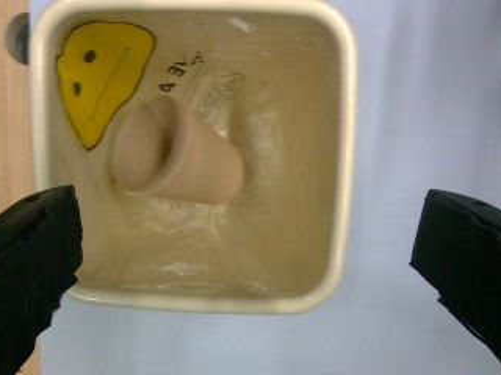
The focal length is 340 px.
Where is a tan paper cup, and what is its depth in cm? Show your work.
Position in the image: (176, 161)
Endpoints: (173, 197), (186, 107)
Size in the image = √((186 − 173)² + (197 − 107)²) = 91 px
Actual size ≈ 5.9 cm
Distance from the camera = focal length × actual size ÷ size in the image = 340 × 5.9 ÷ 91 = 22.0 cm
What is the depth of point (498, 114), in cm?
29.4
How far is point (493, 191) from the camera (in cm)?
30.2
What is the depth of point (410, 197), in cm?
30.7
